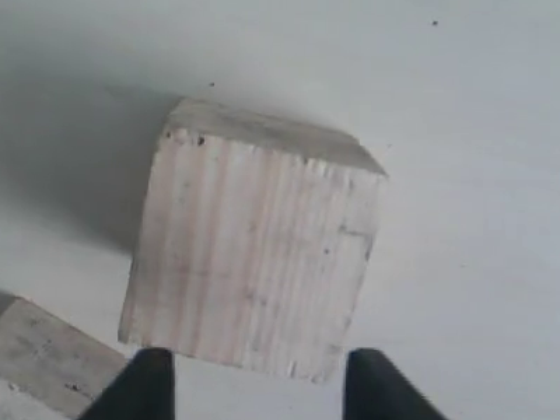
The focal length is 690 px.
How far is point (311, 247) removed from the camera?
0.473 feet

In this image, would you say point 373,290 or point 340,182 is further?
point 373,290

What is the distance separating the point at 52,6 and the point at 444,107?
0.349ft

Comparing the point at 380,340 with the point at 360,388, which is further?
the point at 380,340

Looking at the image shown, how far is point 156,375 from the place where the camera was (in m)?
0.103

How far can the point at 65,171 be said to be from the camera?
18.9 cm

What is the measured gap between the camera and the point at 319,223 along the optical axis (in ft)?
0.469

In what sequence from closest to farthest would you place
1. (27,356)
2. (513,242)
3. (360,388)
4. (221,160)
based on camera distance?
(360,388)
(221,160)
(27,356)
(513,242)

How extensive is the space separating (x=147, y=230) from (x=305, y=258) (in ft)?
0.110

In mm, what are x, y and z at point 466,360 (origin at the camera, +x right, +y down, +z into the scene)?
(55, 45, 207)

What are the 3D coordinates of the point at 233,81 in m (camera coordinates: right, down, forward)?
(-0.013, -0.034, 0.184)

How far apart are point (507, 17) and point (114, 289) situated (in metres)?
0.130

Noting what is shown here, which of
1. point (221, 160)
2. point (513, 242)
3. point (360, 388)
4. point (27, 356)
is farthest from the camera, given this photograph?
point (513, 242)

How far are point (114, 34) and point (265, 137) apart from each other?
2.28 inches

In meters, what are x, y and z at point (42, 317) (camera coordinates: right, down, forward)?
(-0.068, 0.031, 0.197)

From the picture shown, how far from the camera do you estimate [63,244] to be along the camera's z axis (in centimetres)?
19.5

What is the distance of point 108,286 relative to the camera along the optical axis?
199mm

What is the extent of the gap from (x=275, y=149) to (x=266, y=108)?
0.158 feet

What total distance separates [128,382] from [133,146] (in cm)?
9.9

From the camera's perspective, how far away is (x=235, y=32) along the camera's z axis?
180 millimetres

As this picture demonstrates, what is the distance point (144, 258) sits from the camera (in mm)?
143

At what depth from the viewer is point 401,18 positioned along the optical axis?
7.10 inches
